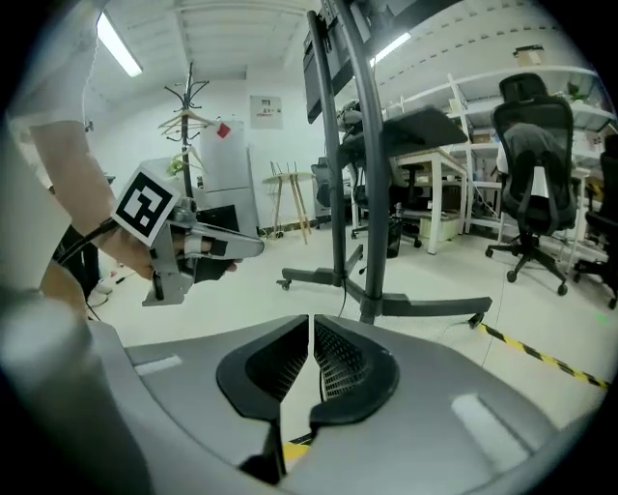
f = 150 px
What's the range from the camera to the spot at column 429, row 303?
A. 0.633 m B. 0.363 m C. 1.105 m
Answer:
B
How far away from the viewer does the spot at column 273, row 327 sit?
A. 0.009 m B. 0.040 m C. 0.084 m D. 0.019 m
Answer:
C
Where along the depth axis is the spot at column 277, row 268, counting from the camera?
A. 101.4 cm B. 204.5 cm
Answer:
A
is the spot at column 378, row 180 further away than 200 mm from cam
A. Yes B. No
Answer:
A
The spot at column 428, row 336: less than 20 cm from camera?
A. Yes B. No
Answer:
B
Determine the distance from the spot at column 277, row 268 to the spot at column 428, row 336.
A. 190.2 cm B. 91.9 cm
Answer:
B
